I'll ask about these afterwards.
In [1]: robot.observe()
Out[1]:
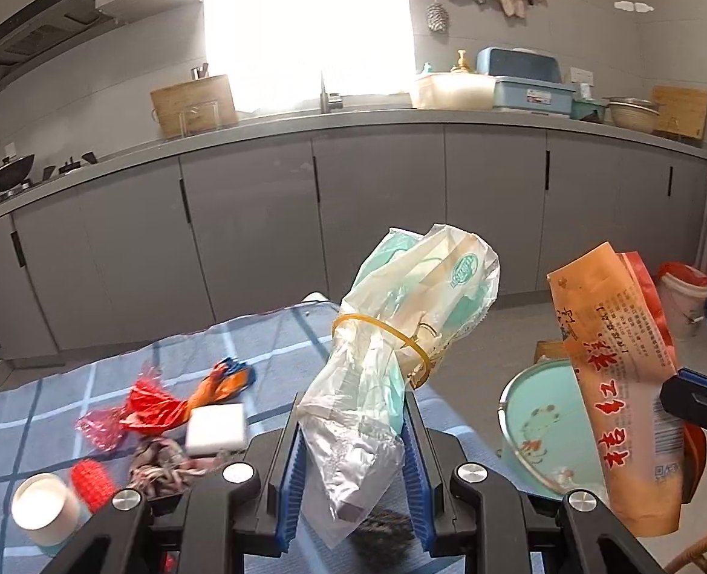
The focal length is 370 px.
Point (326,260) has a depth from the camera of 4ft.
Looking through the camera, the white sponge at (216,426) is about 1ft away.
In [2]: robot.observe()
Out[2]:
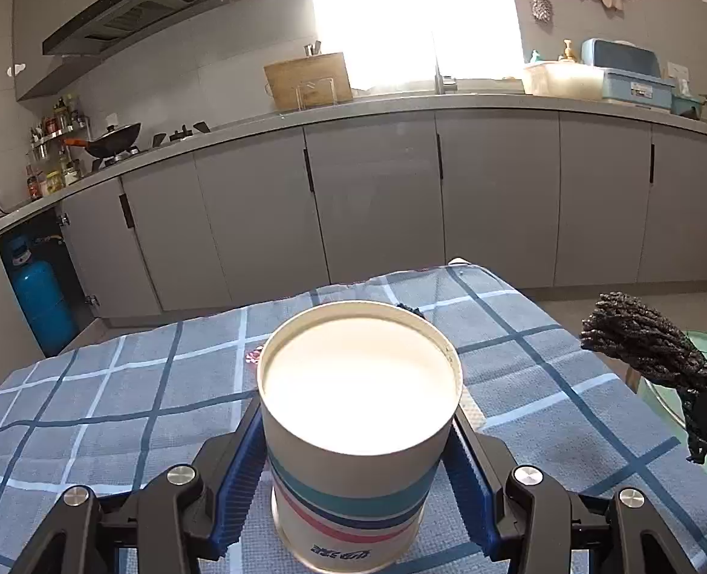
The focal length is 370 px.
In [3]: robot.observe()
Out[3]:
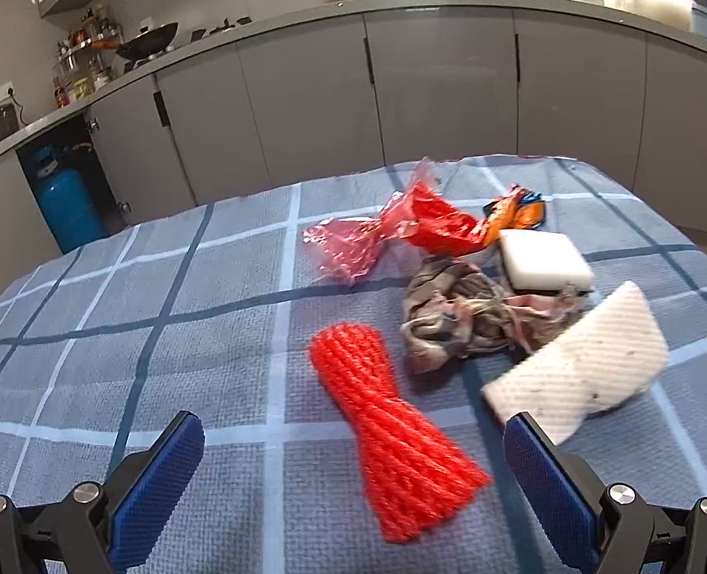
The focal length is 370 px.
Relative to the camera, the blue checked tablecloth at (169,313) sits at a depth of 1ft.
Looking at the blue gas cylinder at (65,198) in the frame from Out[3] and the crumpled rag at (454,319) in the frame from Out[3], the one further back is the blue gas cylinder.
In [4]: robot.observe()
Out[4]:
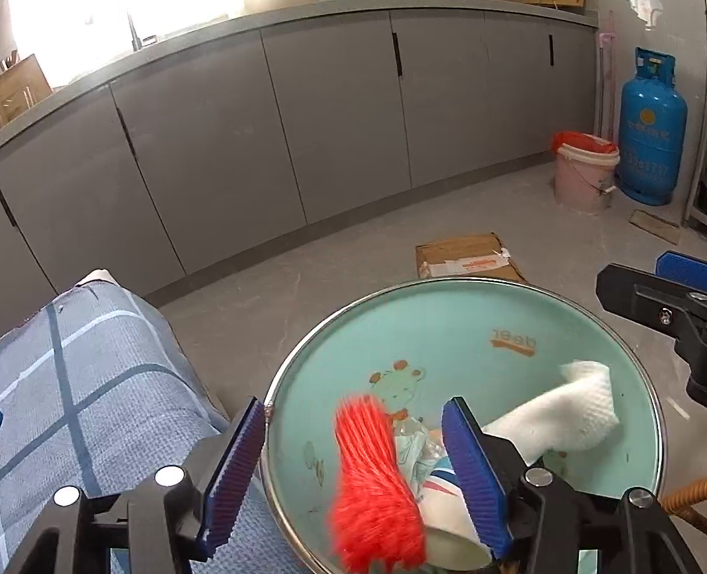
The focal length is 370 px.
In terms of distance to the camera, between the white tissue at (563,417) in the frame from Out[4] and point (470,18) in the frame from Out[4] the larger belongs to point (470,18) in the frame from Out[4].
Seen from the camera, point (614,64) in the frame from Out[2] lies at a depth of 4ft.
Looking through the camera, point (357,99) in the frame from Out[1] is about 5ft away.
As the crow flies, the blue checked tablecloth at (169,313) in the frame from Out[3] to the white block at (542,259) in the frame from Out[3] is 1ft.
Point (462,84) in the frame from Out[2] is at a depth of 5ft.
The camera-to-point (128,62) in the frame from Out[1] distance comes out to 4ft.
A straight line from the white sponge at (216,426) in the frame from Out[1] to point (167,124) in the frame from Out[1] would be 5ft long.
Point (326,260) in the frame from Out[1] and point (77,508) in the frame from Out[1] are 4ft apart.
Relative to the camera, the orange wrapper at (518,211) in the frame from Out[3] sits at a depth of 1ft.
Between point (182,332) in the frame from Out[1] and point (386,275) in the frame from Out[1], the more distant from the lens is point (182,332) in the frame from Out[1].
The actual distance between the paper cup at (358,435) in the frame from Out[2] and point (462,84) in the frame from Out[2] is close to 6ft.
